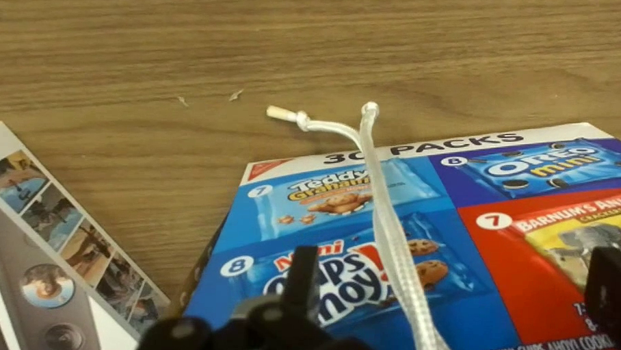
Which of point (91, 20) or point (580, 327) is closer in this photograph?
point (580, 327)

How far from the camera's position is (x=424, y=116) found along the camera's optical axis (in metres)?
0.334

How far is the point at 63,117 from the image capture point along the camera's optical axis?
350 mm

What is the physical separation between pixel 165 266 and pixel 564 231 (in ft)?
0.966

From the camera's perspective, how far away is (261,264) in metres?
0.213

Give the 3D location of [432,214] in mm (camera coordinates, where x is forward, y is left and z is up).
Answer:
(227, -56, -18)

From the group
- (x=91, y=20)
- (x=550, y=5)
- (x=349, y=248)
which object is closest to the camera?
(x=349, y=248)

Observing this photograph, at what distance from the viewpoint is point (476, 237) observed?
202mm

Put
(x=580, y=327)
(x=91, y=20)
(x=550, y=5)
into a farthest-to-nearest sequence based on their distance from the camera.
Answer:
1. (x=91, y=20)
2. (x=550, y=5)
3. (x=580, y=327)

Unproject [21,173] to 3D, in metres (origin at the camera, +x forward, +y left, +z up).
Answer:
(0.344, 0.185, 0.000)

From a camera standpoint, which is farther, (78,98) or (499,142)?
(78,98)

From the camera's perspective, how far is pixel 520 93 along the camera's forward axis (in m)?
0.324

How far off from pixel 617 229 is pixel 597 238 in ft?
0.038

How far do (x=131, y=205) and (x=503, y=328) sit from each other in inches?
11.51

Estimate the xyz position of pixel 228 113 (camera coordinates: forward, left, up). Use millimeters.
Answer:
(342, 53, 41)

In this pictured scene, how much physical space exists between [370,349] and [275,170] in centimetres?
23.5

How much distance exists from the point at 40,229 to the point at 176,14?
0.159 m

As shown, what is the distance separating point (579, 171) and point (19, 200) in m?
0.329

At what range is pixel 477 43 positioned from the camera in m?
0.315

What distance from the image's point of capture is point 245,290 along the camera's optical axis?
196 mm

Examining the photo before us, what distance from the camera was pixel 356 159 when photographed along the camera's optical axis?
0.315 metres

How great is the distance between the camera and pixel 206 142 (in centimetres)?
35.0

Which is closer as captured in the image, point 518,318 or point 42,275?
point 518,318
